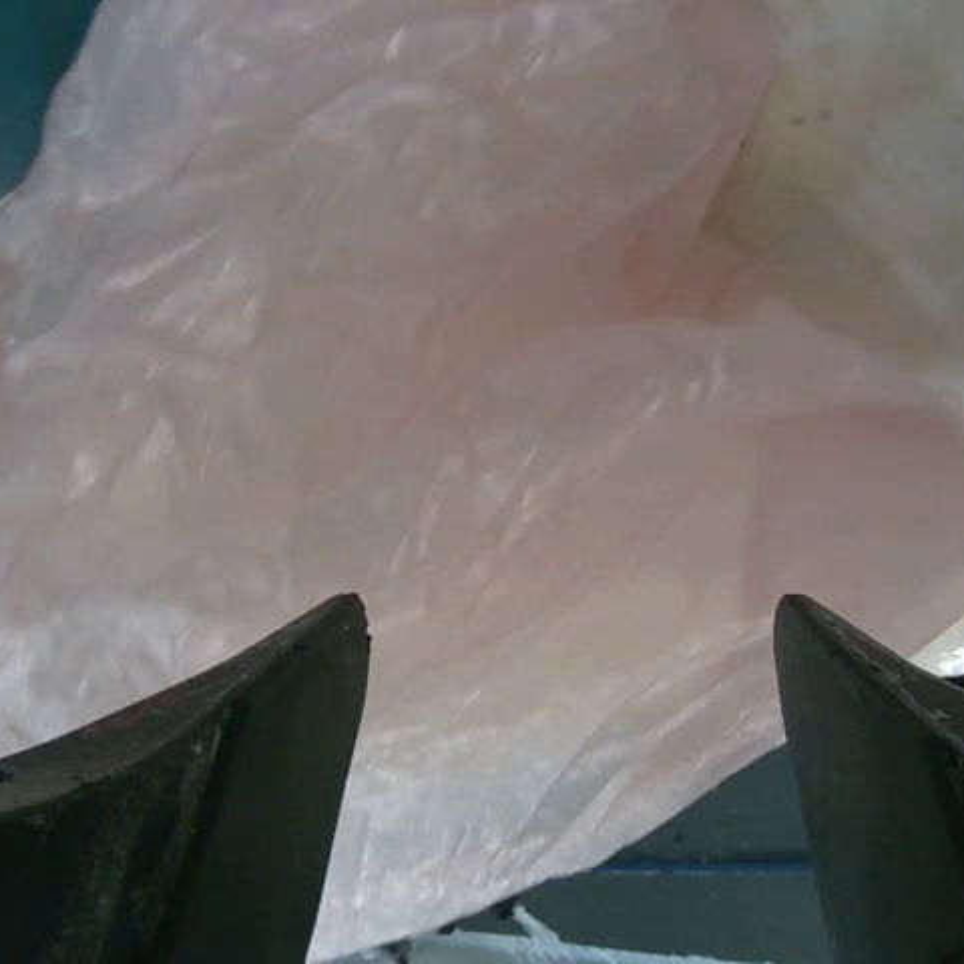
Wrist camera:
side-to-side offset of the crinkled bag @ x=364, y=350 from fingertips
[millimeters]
61 mm left, roughly.
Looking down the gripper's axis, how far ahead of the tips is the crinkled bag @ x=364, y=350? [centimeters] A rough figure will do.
About 11 cm, forward only.
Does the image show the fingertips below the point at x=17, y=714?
No.
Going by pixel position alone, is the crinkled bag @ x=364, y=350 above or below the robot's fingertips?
In the picture, the crinkled bag @ x=364, y=350 is above the robot's fingertips.
